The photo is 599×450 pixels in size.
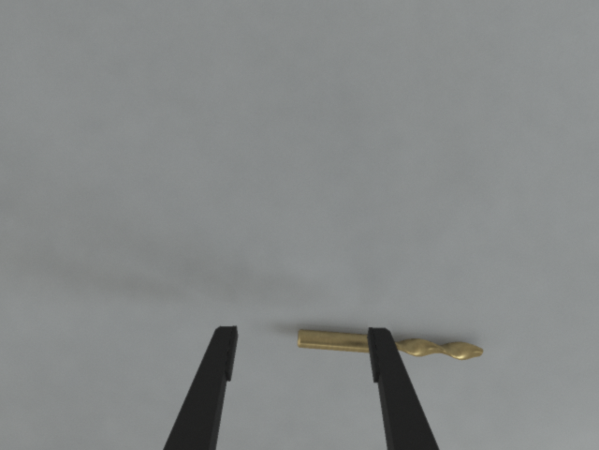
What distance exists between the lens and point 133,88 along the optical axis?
9.1 centimetres

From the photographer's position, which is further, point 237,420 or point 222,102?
point 237,420

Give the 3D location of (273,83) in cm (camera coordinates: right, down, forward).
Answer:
(-0.6, -3.1, 9.0)

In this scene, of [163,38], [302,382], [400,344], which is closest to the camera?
[163,38]

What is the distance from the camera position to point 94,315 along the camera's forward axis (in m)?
0.139

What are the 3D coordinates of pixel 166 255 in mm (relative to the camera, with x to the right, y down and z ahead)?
(-40, 9, 121)

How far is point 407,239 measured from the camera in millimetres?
116

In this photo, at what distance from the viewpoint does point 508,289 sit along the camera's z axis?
0.128 metres

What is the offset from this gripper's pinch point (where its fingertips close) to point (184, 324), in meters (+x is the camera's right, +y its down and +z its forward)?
(-0.041, 0.002, 0.016)

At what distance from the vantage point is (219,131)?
97 mm

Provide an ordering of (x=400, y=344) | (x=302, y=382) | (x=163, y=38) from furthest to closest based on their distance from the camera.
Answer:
(x=302, y=382), (x=400, y=344), (x=163, y=38)

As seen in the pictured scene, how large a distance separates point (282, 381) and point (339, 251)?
0.071 m

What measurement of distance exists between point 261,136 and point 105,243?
2.31 inches

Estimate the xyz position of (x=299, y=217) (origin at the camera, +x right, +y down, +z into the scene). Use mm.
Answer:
(0, -2, 112)

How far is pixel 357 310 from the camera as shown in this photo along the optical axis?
5.31 inches

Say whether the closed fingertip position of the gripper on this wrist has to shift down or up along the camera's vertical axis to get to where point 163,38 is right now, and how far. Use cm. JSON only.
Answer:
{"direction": "up", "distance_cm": 7.1}

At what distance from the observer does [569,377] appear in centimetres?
15.6

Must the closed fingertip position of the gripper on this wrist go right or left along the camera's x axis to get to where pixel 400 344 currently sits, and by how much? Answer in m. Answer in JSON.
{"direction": "right", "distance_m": 0.033}

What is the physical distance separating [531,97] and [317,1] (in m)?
0.052

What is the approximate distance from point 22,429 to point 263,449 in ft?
0.369

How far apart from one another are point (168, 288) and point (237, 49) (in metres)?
0.078

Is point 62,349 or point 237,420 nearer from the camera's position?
point 62,349

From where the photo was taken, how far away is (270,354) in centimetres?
15.1

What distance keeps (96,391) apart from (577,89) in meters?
0.192

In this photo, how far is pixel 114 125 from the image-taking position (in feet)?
0.317

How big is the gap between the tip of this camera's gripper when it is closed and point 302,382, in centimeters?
4.7
